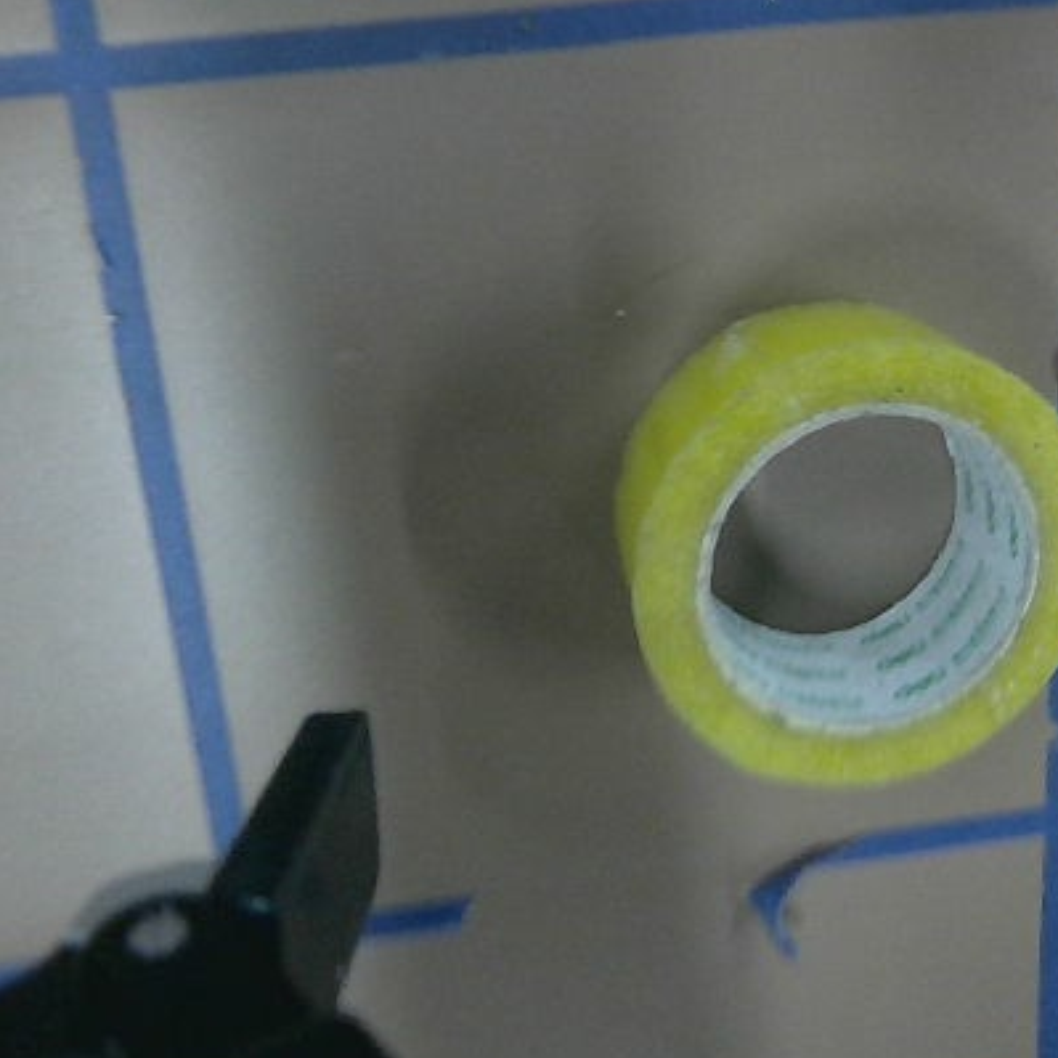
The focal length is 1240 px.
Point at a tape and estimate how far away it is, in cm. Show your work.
Location: (871, 704)
Edges: (814, 305), (908, 776)
Size in pixels = √((908 − 814)² + (776 − 305)²) = 480 px
Actual size ≈ 11.7 cm
Depth = focal length × actual size ÷ size in pixels = 1240 × 11.7 ÷ 480 = 30.2 cm
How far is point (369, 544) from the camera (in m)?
0.323
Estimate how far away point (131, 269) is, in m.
0.296
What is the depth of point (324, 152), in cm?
29.3
